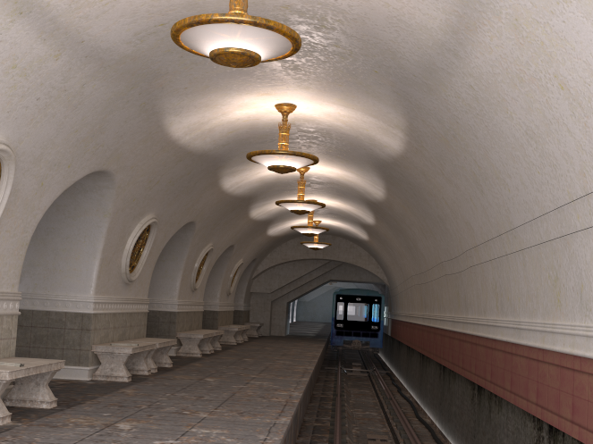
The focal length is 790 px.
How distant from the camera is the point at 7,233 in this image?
329 inches

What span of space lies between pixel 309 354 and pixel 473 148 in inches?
521

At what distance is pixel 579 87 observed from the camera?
5.23m

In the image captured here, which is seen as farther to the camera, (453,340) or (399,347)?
(399,347)

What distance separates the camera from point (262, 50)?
603cm

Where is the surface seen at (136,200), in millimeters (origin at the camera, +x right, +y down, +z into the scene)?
(-2438, -325, 12080)

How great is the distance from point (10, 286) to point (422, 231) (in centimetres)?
848

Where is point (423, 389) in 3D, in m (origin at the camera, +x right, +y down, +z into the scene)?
(3.04, 4.00, 18.87)

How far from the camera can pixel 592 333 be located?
606cm

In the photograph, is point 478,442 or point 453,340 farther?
point 453,340

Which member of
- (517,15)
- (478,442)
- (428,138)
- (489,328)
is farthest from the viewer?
(478,442)

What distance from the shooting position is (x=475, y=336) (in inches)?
451

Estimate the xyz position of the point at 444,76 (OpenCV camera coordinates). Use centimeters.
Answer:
(137, -135, 741)

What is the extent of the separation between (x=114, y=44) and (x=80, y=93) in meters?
0.77

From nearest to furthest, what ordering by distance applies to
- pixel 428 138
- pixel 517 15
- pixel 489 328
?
1. pixel 517 15
2. pixel 428 138
3. pixel 489 328

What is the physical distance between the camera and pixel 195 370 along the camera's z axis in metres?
14.1

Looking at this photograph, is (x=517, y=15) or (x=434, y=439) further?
(x=434, y=439)

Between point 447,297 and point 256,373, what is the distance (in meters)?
3.74

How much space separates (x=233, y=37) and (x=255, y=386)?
283 inches

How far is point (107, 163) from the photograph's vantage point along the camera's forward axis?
10.1 m

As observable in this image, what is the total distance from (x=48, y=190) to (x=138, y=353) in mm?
4570

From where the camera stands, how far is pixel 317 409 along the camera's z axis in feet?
57.5

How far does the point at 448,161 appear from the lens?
970cm
